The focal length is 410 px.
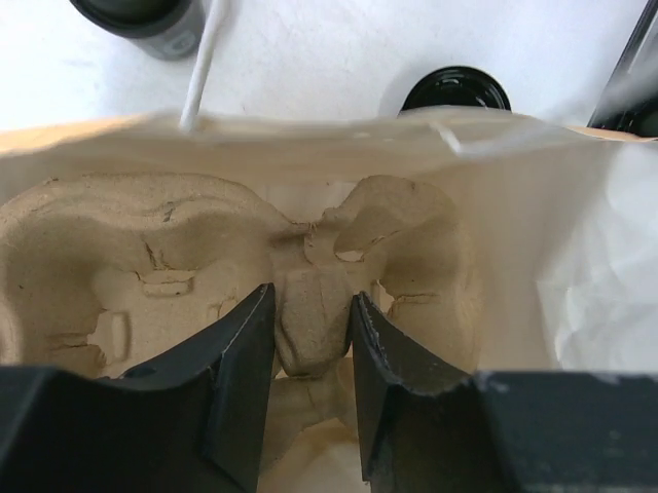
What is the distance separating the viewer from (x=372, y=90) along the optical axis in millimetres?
372

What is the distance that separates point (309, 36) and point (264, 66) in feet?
0.161

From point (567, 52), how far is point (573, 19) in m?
0.031

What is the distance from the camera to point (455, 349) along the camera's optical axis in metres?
0.184

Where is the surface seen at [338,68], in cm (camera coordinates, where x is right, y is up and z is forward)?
(1.1, 16.7, 36.8)

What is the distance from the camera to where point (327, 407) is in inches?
5.65

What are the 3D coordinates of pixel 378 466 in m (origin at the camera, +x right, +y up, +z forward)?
(0.008, -0.035, 0.065)

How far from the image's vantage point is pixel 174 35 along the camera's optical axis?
29.6cm

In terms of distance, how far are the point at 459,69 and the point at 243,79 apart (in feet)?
0.613

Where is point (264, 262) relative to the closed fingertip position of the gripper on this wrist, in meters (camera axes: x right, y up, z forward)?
(-0.019, 0.013, 0.007)

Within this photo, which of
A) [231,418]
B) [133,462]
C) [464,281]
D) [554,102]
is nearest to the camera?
[133,462]

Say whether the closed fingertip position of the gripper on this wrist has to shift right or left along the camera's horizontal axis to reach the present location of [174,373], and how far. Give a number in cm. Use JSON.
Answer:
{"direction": "left", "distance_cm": 2.2}

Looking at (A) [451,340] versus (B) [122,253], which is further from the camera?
(A) [451,340]

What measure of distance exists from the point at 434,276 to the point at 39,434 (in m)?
0.169

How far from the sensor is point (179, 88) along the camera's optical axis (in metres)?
0.362

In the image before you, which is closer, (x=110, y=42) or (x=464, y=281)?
(x=464, y=281)

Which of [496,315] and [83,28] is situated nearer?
[496,315]

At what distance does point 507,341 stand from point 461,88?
0.229 meters

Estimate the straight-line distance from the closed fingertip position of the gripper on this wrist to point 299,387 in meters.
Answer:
0.032

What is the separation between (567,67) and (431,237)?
321 millimetres

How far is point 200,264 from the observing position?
16.4 centimetres

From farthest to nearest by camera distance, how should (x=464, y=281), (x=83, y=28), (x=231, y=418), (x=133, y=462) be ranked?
(x=83, y=28)
(x=464, y=281)
(x=231, y=418)
(x=133, y=462)

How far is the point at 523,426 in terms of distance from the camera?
3.0 centimetres

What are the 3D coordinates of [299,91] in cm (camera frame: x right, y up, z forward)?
(-2.5, 14.5, 36.8)

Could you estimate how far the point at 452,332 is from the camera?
0.185 metres

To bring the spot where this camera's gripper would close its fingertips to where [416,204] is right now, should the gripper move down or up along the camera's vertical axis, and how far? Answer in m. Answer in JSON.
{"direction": "up", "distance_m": 0.036}

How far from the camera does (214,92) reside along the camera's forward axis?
36.4 centimetres
